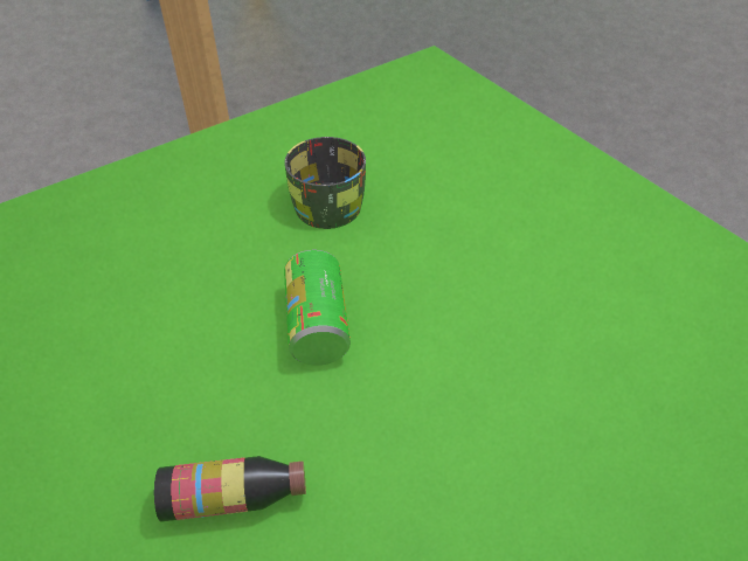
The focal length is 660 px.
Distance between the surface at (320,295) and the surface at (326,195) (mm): 170
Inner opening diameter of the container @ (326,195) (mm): 100
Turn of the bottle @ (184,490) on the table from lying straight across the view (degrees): 7
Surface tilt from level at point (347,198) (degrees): 87
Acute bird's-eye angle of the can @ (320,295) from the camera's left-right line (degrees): 82
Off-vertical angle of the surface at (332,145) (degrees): 1
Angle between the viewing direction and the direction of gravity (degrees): 43
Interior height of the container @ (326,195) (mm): 71
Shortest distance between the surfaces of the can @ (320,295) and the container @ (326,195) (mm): 94
